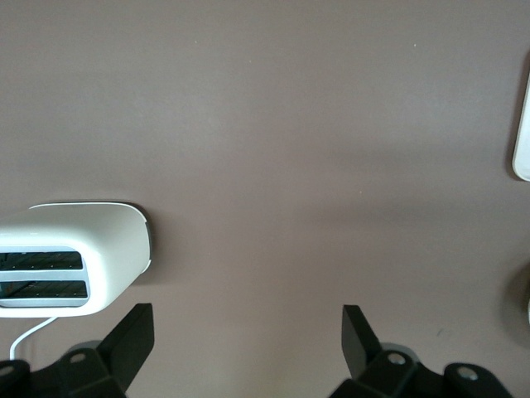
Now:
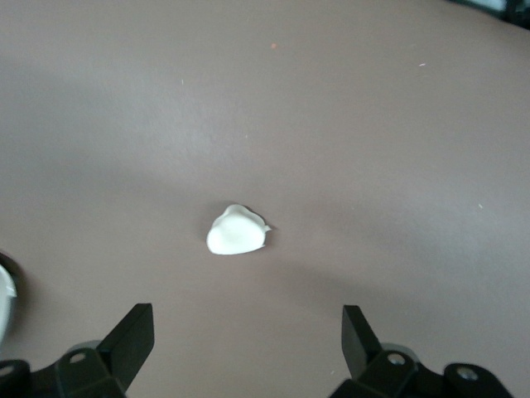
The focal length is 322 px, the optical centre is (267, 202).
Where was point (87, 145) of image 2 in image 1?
[152, 109]
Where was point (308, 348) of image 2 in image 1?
[337, 182]
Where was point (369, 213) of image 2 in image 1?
[343, 80]
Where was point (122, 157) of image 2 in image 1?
[176, 108]
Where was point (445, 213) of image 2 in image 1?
[391, 60]
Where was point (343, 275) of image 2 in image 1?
[342, 127]
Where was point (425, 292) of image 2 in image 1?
[397, 117]
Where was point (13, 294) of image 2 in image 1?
[145, 220]
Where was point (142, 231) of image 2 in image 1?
[207, 150]
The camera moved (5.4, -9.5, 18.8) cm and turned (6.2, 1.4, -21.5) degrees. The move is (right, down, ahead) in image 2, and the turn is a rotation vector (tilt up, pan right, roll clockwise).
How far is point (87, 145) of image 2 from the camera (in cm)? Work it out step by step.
Same point in image 1: (152, 109)
Lens distortion: small
With the camera's turn undone = (152, 109) rotated by (-6.2, -1.4, 21.5) degrees = (182, 109)
Disparity in x = 182 - 87 = 95 px
Pixels from centre = 182 - 267 = -85 px
Depth = (focal length * move right - pixels from centre * move ahead) / disparity = (322 * 5.4 - (-85) * 18.8) / 95 = (1738.8 - (-1598)) / 95 = 3336.8 / 95 = 35.1 cm
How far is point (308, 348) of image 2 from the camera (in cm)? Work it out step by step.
Same point in image 1: (337, 182)
Lens distortion: small
With the camera's turn undone = (337, 182) rotated by (-6.2, -1.4, 21.5) degrees = (325, 242)
Disparity in y = 242 - 348 = -106 px
Pixels from centre = 242 - 202 = 40 px
Depth = (focal length * move down - pixels from centre * move ahead) / disparity = (322 * (-9.5) - 40 * 18.8) / (-106) = (-3059 - 752) / (-106) = -3811 / (-106) = 36.0 cm
